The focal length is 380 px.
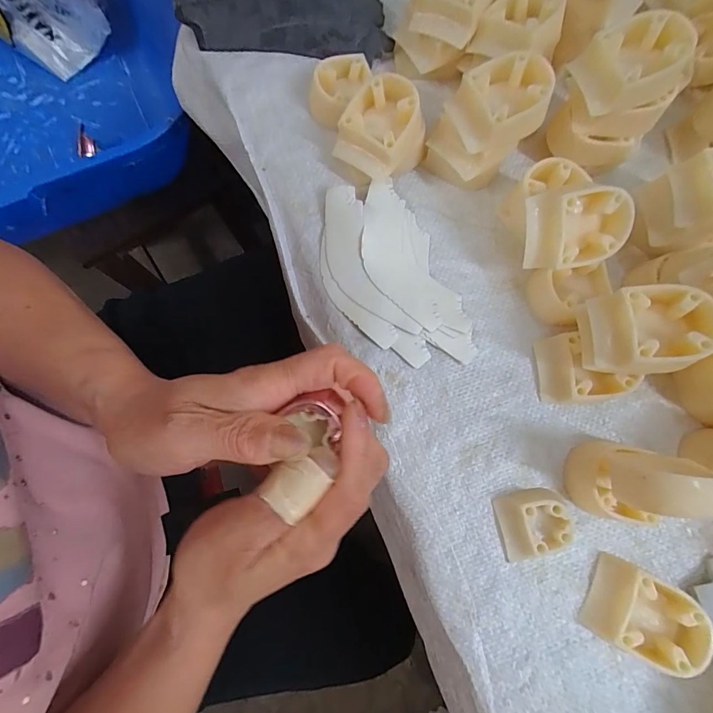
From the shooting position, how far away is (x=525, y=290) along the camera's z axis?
275 mm

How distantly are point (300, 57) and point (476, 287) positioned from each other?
0.749ft

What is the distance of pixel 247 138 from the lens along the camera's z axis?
0.294 meters

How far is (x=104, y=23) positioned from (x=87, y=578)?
72.5 centimetres

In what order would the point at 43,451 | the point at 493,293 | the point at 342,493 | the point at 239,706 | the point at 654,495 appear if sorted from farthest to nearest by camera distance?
1. the point at 239,706
2. the point at 493,293
3. the point at 43,451
4. the point at 654,495
5. the point at 342,493

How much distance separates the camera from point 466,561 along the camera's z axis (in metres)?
0.240

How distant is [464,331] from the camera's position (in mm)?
267

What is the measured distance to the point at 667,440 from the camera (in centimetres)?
26.1

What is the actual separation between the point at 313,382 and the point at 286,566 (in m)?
0.079

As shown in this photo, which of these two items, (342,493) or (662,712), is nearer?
(342,493)

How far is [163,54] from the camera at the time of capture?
55.9 centimetres

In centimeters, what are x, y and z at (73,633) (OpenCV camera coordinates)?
(-14.0, 13.7, 19.0)

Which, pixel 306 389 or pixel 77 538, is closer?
pixel 306 389

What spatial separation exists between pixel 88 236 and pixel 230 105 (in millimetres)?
373

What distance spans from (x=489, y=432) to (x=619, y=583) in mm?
114

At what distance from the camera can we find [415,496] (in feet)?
0.810

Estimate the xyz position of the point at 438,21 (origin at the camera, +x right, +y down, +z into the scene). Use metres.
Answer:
(0.059, -0.241, 0.277)

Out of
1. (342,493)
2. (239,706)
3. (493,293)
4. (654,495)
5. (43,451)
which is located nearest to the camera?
(342,493)

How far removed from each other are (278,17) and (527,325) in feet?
0.991

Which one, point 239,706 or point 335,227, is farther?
point 239,706

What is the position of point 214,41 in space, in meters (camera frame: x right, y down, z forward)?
(-0.110, -0.245, 0.299)

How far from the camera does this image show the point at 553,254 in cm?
24.3

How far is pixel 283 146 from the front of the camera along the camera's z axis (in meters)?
0.290
